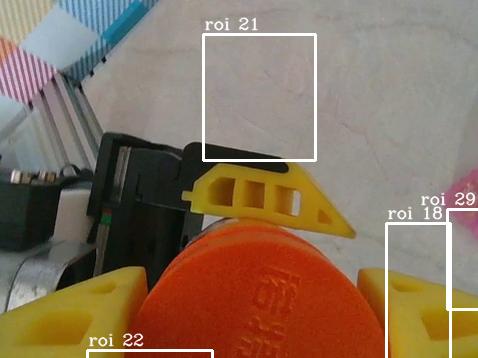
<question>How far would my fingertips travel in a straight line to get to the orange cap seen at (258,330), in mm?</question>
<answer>23</answer>
